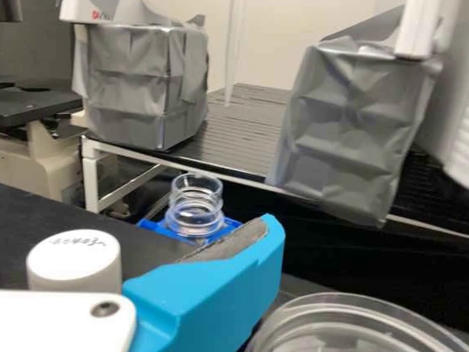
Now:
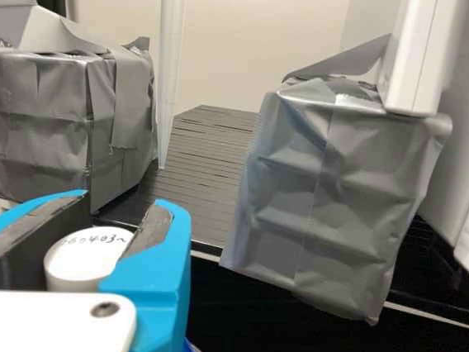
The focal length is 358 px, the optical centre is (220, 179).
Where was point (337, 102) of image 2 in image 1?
[360, 52]
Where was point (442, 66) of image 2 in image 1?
[434, 23]
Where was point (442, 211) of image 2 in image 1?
[438, 141]
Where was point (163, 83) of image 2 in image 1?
[230, 41]
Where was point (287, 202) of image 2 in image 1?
[319, 130]
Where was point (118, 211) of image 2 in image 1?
[183, 152]
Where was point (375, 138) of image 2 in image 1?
[386, 77]
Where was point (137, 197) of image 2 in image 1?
[195, 144]
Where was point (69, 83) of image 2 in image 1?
[155, 46]
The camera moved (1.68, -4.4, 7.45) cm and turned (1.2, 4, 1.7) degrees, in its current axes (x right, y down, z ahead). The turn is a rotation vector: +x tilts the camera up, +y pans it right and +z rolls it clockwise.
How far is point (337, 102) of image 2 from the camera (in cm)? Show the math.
In image 1: (360, 52)
Lens distortion: small
Corrected for the turn = (360, 52) rotated by (-1.2, -4, -1.7) degrees = (327, 60)
Parallax in y = 60 - 102 = -42 px
Pixels from centre = 60 - 179 = -119 px
Depth = (focal length * move down - pixels from centre * move ahead) / parallax = (358 * (-4.4) - (-119) * 7.45) / (-42) = (-1575.2 - (-886.55)) / (-42) = -688.65 / (-42) = 16.4 cm
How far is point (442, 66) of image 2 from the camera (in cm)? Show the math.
In image 1: (434, 23)
Lens distortion: small
Corrected for the turn = (434, 23) rotated by (-1.2, -4, -1.7) degrees = (395, 32)
Parallax in x = 395 - 442 = -47 px
Pixels from centre = 395 - 220 = 175 px
Depth = (focal length * move right - pixels from centre * move ahead) / parallax = (358 * 1.68 - 175 * 7.45) / (-47) = (601.44 - 1303.75) / (-47) = -702.31 / (-47) = 14.9 cm
